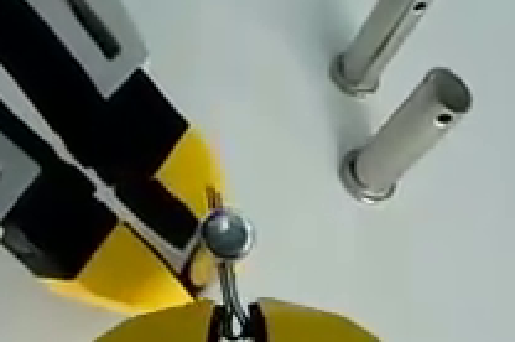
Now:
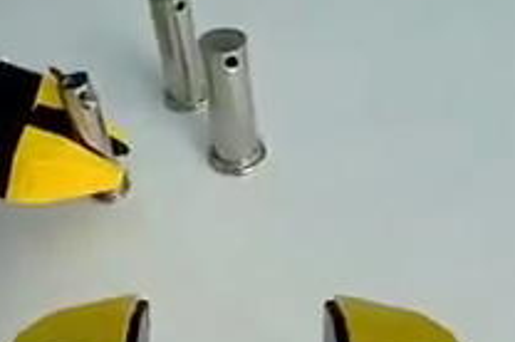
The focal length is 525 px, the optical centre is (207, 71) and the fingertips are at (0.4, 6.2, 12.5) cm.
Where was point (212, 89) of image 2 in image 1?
[403, 119]
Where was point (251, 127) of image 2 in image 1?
[402, 169]
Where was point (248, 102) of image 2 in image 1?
[421, 152]
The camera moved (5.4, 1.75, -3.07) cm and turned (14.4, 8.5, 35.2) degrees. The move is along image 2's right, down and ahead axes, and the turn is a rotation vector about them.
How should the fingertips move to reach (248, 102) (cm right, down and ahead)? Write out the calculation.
Match in image 1: (421, 152)
Lens distortion: too large to triangulate
Depth ≈ 21.7 cm
Right of the camera = (x − centre x) × depth ÷ focal length = (248 − 207) × 21.7 ÷ 525 = 1.7 cm
Down from the camera = (y − centre y) × depth ÷ focal length = (102 − 71) × 21.7 ÷ 525 = 1.3 cm
Offset = (right, down, depth) − fingertips = (1.7, 1.3, 21.7) − (0.4, 6.2, 12.5) = (1.3, -4.9, 9.2) cm
Would closing now pinch that exact spot? no
